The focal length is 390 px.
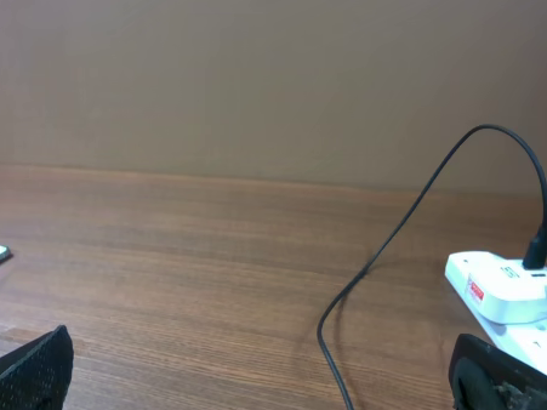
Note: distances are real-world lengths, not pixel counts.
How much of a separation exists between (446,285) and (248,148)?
14.17 inches

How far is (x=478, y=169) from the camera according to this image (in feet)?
1.872

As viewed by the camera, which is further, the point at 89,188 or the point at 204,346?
the point at 89,188

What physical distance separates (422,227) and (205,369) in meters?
0.319

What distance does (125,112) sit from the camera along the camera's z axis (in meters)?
0.644

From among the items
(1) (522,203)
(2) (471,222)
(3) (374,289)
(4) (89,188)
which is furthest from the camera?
(4) (89,188)

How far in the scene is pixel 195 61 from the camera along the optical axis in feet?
1.909

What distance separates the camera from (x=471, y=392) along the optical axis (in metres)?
0.087

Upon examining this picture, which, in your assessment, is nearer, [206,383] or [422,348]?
[206,383]

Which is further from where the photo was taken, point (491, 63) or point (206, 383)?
point (491, 63)

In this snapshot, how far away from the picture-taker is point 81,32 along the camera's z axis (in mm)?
597

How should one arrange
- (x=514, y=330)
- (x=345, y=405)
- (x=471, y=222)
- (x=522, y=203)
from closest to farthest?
1. (x=345, y=405)
2. (x=514, y=330)
3. (x=471, y=222)
4. (x=522, y=203)

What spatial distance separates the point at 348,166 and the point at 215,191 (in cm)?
20.8

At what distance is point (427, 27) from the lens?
1.653ft

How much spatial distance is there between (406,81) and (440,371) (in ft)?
1.252

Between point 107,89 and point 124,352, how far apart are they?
0.464m

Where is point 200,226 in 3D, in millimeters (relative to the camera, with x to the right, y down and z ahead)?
(-94, 27, 506)

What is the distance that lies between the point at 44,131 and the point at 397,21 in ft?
1.999

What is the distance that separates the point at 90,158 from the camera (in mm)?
699

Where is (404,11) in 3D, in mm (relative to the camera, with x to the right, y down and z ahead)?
(165, -244, 500)

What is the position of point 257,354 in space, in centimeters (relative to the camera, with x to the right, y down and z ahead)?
(-1.3, 12.1, 31.6)

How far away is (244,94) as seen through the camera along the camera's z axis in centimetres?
59.0

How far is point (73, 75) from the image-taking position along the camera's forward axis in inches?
24.89
